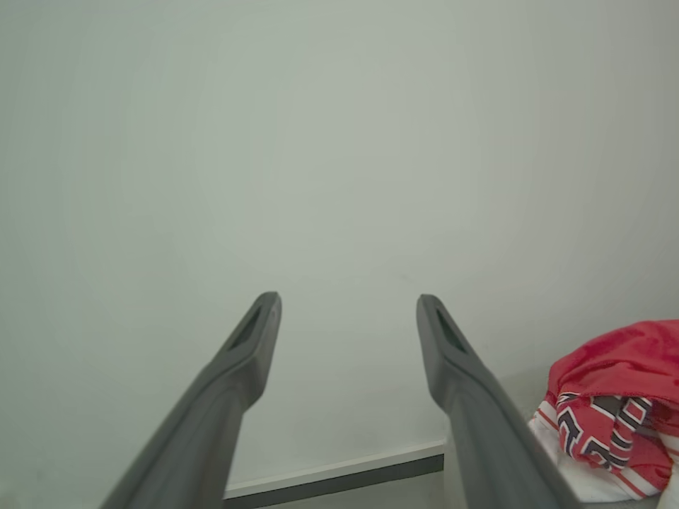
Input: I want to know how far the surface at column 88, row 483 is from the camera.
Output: 725 millimetres
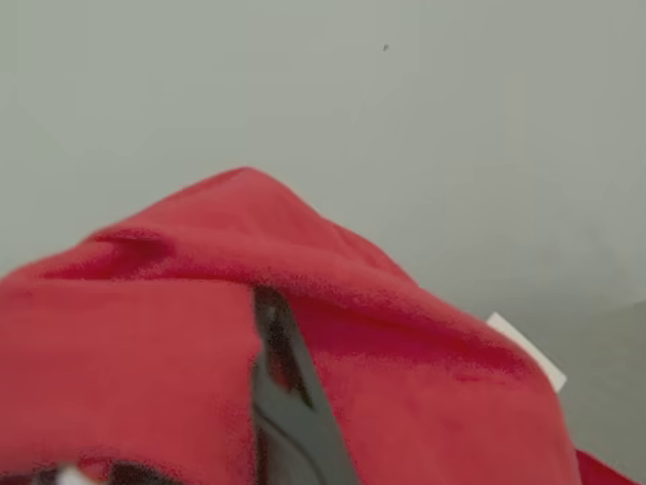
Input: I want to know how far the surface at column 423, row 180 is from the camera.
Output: 643 millimetres
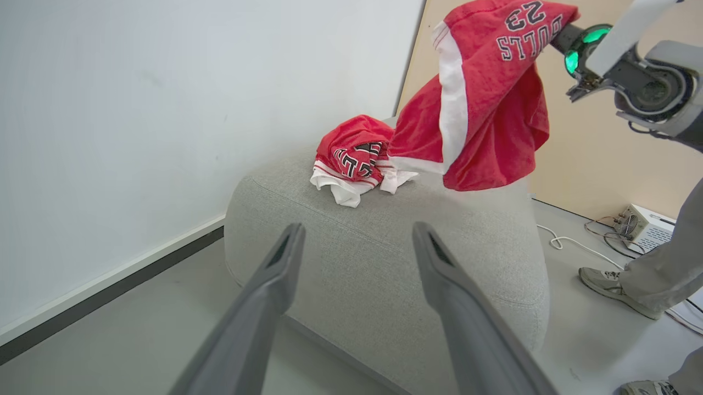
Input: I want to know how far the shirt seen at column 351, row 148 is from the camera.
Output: 422 millimetres
